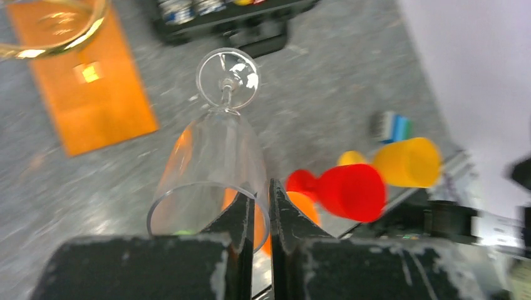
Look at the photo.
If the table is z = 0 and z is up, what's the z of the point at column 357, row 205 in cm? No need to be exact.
Around 15 cm.
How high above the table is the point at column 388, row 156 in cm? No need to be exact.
Around 13 cm.
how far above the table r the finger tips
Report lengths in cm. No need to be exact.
Around 31 cm.
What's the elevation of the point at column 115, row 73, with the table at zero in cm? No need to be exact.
Around 2 cm.
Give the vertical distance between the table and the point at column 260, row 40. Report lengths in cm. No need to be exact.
Around 2 cm.
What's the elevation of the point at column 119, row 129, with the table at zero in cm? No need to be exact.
Around 2 cm.
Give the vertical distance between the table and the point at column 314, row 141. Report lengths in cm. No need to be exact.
Around 0 cm.
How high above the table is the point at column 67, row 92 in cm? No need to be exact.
Around 2 cm.
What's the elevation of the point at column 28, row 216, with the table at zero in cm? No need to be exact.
Around 0 cm.
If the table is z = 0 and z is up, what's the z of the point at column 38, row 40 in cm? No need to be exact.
Around 2 cm.
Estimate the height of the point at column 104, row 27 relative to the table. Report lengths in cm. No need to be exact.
Around 2 cm.
